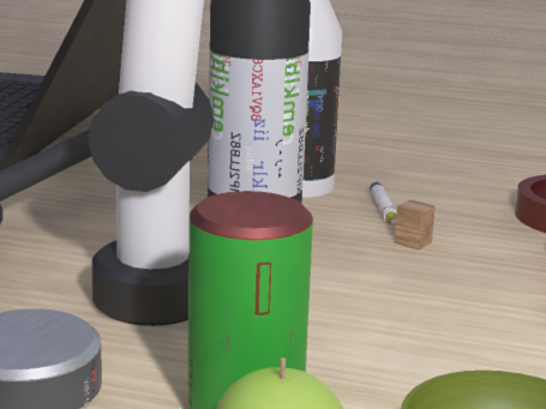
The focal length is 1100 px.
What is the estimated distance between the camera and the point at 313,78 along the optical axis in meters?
0.94

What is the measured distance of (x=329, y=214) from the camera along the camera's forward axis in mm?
938

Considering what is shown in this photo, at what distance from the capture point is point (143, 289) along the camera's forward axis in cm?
71.1

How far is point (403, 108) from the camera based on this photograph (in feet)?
4.20

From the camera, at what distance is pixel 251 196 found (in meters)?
0.61

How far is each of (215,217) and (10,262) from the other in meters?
0.30

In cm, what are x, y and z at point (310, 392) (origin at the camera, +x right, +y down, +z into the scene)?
(1.8, 9.0, 53.0)

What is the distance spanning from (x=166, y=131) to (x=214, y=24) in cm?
16.7

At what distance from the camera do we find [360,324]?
0.74m

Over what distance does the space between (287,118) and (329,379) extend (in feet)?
0.78

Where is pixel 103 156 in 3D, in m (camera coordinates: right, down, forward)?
(-0.107, -0.030, 0.694)

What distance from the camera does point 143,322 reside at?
719 millimetres

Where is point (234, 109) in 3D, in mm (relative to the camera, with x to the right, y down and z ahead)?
(-29, -71, 823)

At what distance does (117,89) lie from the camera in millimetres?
1274

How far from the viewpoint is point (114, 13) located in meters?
1.03
